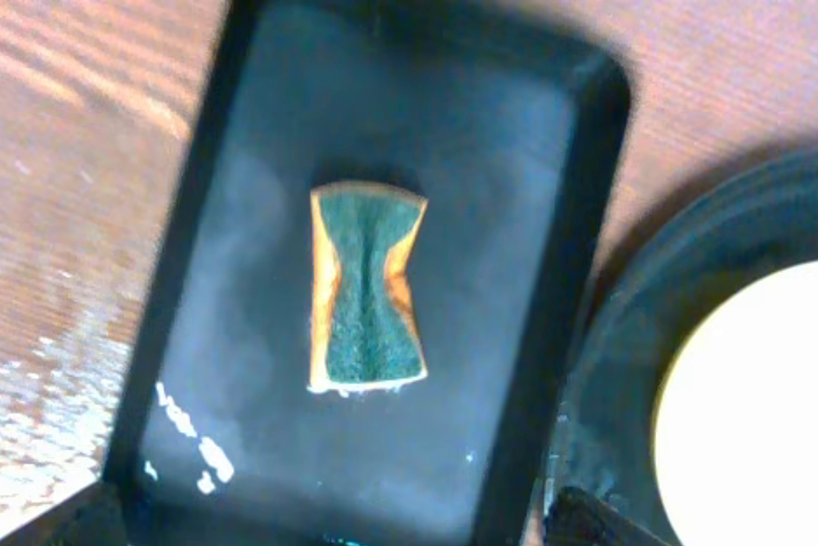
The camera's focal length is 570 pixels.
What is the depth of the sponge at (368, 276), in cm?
25.3
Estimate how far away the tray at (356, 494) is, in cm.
26.4
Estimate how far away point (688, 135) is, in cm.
30.4
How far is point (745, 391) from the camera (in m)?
0.305
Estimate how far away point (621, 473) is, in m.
0.299
